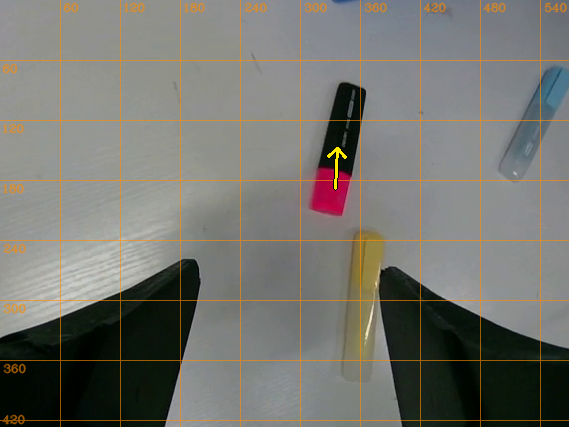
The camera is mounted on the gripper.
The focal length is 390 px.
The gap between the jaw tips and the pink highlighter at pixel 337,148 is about 175 mm.
